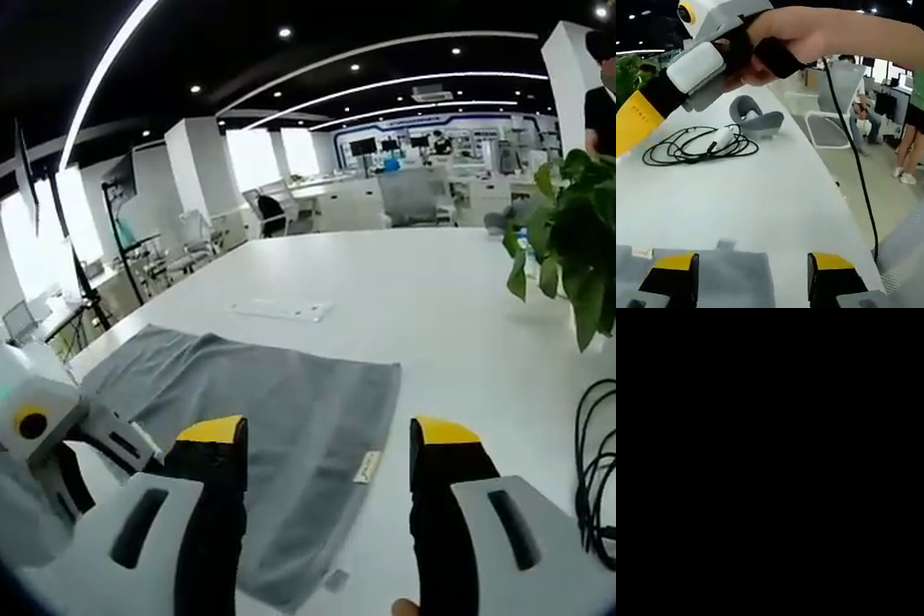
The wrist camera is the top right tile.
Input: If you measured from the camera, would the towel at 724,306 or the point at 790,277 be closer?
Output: towel at 724,306
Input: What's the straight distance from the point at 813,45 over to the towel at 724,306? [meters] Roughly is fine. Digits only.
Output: 0.28
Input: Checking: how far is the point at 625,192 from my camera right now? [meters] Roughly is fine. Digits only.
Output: 0.29
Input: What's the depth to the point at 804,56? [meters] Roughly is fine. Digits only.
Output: 0.15
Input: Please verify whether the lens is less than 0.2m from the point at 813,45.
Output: yes
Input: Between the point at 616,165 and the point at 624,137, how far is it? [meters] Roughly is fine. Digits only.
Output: 0.47
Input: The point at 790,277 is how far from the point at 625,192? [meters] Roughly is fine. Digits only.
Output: 0.36
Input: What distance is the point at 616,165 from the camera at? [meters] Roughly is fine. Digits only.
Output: 0.38
